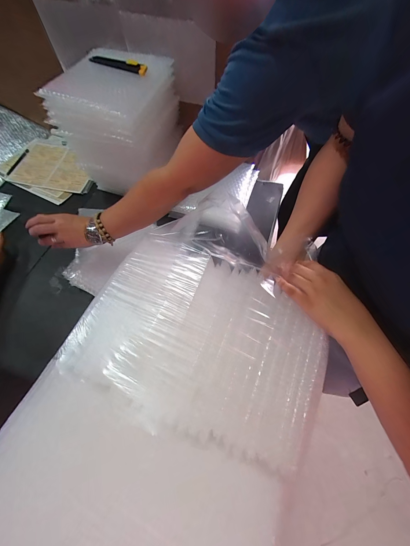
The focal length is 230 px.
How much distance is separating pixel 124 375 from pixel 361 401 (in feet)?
1.38

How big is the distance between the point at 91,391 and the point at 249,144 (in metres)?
0.44

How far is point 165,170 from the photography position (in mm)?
415

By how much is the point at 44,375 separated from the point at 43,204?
2.254ft

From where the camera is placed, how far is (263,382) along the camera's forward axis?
301 mm

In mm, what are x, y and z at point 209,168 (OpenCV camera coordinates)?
(8, -191, 427)

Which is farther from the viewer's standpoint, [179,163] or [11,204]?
[11,204]

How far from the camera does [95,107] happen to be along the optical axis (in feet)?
1.69

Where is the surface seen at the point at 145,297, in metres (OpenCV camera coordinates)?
(-0.088, 0.037, 0.350)

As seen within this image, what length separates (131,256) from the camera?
395 millimetres

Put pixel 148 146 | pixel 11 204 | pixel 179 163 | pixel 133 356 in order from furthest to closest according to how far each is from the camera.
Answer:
pixel 11 204, pixel 148 146, pixel 179 163, pixel 133 356

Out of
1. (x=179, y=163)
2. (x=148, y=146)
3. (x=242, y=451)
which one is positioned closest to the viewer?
(x=242, y=451)

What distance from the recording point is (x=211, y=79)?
802mm

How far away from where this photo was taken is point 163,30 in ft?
1.69

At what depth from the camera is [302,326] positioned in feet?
1.10

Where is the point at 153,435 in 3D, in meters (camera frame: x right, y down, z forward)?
(-0.062, 0.198, 0.285)

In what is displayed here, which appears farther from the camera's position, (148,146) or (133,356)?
(148,146)

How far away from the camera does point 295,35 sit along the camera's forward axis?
0.28 metres

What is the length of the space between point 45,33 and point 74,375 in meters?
0.79

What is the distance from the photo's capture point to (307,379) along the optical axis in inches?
11.88

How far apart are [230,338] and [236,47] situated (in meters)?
0.40

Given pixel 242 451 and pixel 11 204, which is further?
pixel 11 204

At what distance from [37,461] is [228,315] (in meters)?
0.29
